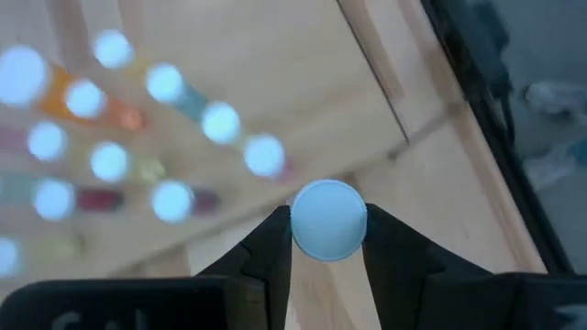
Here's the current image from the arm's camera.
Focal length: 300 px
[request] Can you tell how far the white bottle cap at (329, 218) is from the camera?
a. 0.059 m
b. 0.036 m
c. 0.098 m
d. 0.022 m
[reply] c. 0.098 m
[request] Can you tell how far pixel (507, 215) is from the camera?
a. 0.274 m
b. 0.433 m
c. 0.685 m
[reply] a. 0.274 m
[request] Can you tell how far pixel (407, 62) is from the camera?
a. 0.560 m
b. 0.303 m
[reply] b. 0.303 m
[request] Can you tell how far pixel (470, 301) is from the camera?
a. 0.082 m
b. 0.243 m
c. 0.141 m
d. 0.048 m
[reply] d. 0.048 m
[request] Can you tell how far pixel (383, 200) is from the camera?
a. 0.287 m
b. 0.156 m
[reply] a. 0.287 m
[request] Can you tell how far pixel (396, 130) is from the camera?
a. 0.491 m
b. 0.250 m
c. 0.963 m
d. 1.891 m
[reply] b. 0.250 m
